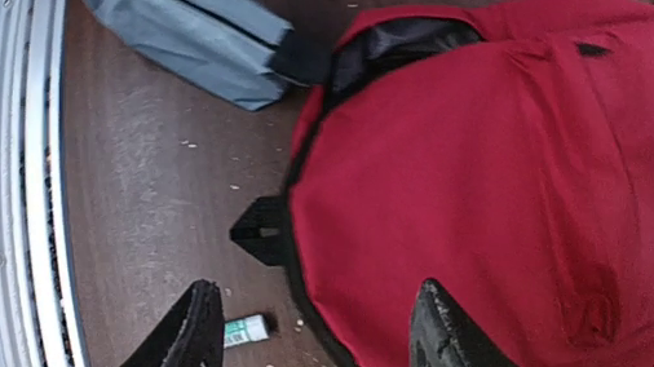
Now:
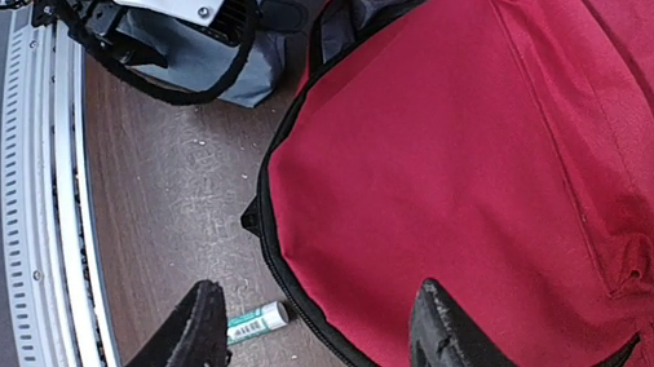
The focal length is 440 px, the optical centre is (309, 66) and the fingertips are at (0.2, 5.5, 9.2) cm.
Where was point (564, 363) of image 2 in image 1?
out of view
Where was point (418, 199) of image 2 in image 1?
[424, 244]
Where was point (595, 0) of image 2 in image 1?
[598, 84]
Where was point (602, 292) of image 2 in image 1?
[563, 339]
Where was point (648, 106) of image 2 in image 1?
[628, 191]
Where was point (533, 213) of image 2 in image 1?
[517, 267]
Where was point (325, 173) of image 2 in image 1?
[345, 214]
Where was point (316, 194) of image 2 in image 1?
[336, 234]
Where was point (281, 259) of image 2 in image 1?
[303, 298]
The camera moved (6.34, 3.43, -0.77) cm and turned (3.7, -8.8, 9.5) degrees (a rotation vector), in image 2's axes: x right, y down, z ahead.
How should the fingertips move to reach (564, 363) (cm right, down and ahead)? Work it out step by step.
In image 1: out of view, so can't triangulate
Estimated depth: about 15.7 cm
Right of the camera: about 12.6 cm
Down from the camera: about 14.7 cm
Offset = (right, down, depth) - fingertips = (12.6, 14.7, 15.7) - (0.2, 5.5, 9.2) = (12.4, 9.2, 6.5) cm
Between the fingers? no
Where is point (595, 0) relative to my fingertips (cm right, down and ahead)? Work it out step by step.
In image 1: (598, 84)
Lens distortion: too large to triangulate
Estimated depth: about 24.4 cm
Right of the camera: about 18.8 cm
Down from the camera: about -4.4 cm
Offset = (right, down, depth) - fingertips = (18.8, -4.4, 24.4) - (0.2, 5.5, 9.2) = (18.6, -9.9, 15.2) cm
Between the fingers? no
